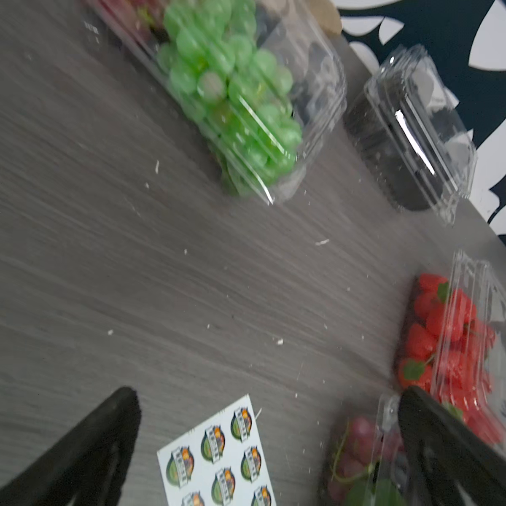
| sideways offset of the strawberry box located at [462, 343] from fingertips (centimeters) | right: 23 |
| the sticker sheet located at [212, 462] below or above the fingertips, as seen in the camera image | below |
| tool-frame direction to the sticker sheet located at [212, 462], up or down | down |
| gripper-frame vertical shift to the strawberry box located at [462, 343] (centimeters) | down: 16 |
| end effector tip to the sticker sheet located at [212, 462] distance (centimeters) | 14 |
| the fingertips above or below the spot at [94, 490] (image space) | above |
